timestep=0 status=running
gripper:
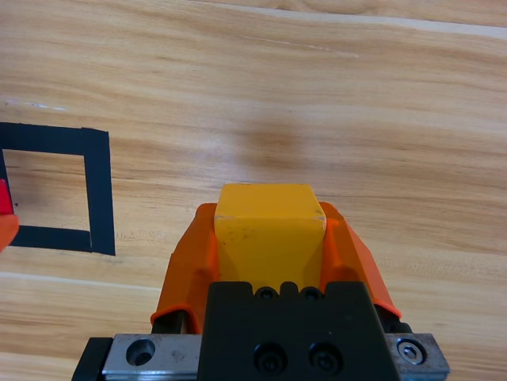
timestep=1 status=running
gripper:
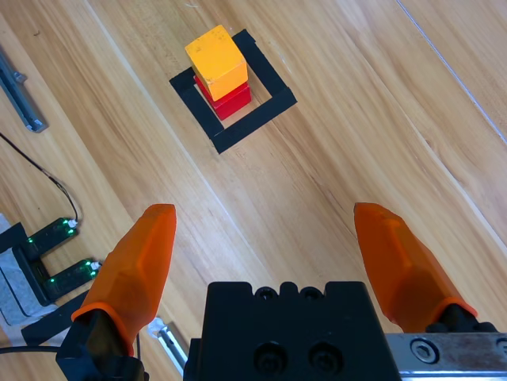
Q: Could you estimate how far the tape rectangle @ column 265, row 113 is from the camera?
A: 338 mm.
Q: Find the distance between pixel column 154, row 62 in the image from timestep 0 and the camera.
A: 206 mm.
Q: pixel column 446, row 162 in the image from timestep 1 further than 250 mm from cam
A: Yes.
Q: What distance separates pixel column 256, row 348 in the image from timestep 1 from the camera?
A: 67 mm.
